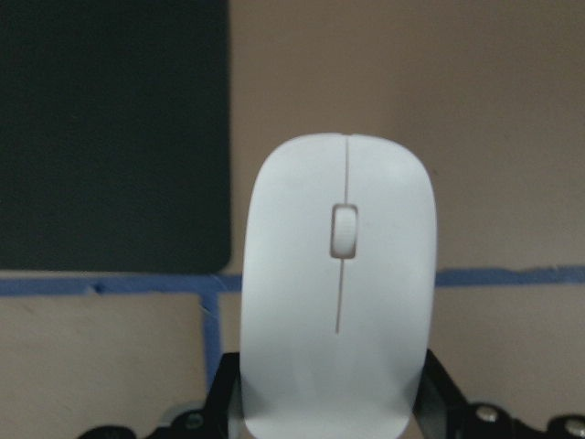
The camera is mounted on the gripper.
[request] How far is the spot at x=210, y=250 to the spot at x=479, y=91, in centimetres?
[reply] 15.8 cm.
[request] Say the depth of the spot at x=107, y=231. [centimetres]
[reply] 21.7 cm.
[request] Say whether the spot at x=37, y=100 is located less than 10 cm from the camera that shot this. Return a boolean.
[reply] False
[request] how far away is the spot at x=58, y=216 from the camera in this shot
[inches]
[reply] 8.5 in.
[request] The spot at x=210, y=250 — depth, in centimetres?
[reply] 22.0 cm.
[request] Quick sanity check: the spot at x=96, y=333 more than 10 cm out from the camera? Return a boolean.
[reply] True
